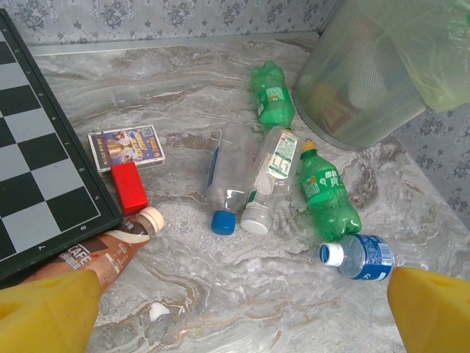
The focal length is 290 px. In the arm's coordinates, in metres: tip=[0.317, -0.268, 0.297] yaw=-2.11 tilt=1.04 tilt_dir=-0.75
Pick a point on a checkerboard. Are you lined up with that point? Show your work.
Checkerboard: at (56, 202)
Spot straight below the gripper: (157, 335)
Gap right in the image ≈ -0.129 m
Gap up in the image ≈ 0.118 m
Image right, in the arm's axes = (cos(yaw), sin(yaw)) = (cos(-2.11), sin(-2.11)) = (-0.513, -0.858)
Image up, in the arm's axes = (-sin(yaw), cos(yaw)) = (0.858, -0.513)
Move = gap right * image right + gap up * image up = -0.129 * (-0.513, -0.858) + 0.118 * (0.858, -0.513) = (0.167, 0.050) m
New position = tip + move = (0.317, -0.268) + (0.167, 0.050) = (0.484, -0.218) m
Length of the move = sqrt(0.167^2 + 0.050^2) = 0.174 m
Lined up (within 0.02 m)? 0.174 >= 0.02, so no
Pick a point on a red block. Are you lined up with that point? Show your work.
Red block: at (129, 187)
Spot straight below the gripper: (157, 335)
Gap right in the image ≈ -0.061 m
Gap up in the image ≈ 0.157 m
Image right, in the arm's axes = (cos(yaw), sin(yaw)) = (cos(-2.11), sin(-2.11)) = (-0.513, -0.858)
Image up, in the arm's axes = (-sin(yaw), cos(yaw)) = (0.858, -0.513)
Move = gap right * image right + gap up * image up = -0.061 * (-0.513, -0.858) + 0.157 * (0.858, -0.513) = (0.166, -0.028) m
New position = tip + move = (0.317, -0.268) + (0.166, -0.028) = (0.483, -0.296) m
Length of the move = sqrt(0.166^2 + (-0.028)^2) = 0.168 m
Lined up (within 0.02 m)? 0.168 >= 0.02, so no
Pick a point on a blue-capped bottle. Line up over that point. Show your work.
Blue-capped bottle: at (230, 176)
Spot straight below the gripper: (157, 335)
Gap right in the image ≈ 0.061 m
Gap up in the image ≈ 0.186 m
Image right, in the arm's axes = (cos(yaw), sin(yaw)) = (cos(-2.11), sin(-2.11)) = (-0.513, -0.858)
Image up, in the arm's axes = (-sin(yaw), cos(yaw)) = (0.858, -0.513)
Move = gap right * image right + gap up * image up = 0.061 * (-0.513, -0.858) + 0.186 * (0.858, -0.513) = (0.128, -0.148) m
New position = tip + move = (0.317, -0.268) + (0.128, -0.148) = (0.445, -0.416) m
Length of the move = sqrt(0.128^2 + (-0.148)^2) = 0.196 m
Lined up before the move (within 0.02 m)? 0.196 >= 0.02, so no
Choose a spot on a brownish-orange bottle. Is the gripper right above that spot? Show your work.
Brownish-orange bottle: at (105, 254)
Spot straight below the gripper: (157, 335)
Gap right in the image ≈ -0.067 m
Gap up in the image ≈ 0.067 m
Image right, in the arm's axes = (cos(yaw), sin(yaw)) = (cos(-2.11), sin(-2.11)) = (-0.513, -0.858)
Image up, in the arm's axes = (-sin(yaw), cos(yaw)) = (0.858, -0.513)
Move = gap right * image right + gap up * image up = -0.067 * (-0.513, -0.858) + 0.067 * (0.858, -0.513) = (0.092, 0.023) m
New position = tip + move = (0.317, -0.268) + (0.092, 0.023) = (0.409, -0.245) m
Length of the move = sqrt(0.092^2 + 0.023^2) = 0.095 m
Lined up (within 0.02 m)? 0.095 >= 0.02, so no
